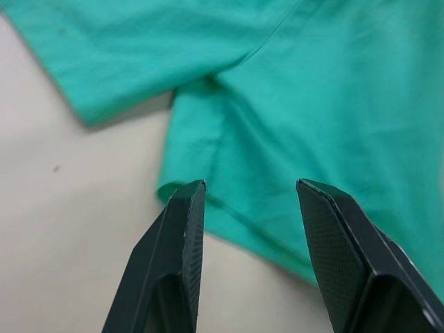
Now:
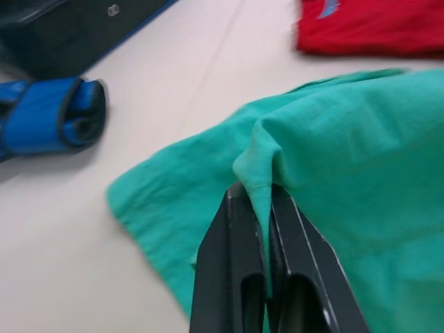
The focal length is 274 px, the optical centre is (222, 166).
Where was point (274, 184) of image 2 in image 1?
on the gripper
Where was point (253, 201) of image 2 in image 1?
moved
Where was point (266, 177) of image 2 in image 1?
moved
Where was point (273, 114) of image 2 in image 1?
moved
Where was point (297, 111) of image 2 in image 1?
moved
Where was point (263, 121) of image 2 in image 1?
moved
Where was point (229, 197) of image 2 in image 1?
on the gripper
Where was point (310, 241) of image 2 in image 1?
on the gripper
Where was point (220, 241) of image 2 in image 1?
on the gripper
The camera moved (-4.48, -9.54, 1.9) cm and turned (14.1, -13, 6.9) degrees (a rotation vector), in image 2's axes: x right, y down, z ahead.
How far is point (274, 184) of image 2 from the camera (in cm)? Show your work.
In image 1: it moves with the camera, so can't triangulate
Estimated depth: about 7.9 cm
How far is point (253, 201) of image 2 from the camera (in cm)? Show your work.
In image 1: it moved, so can't triangulate
Estimated depth: about 7.2 cm
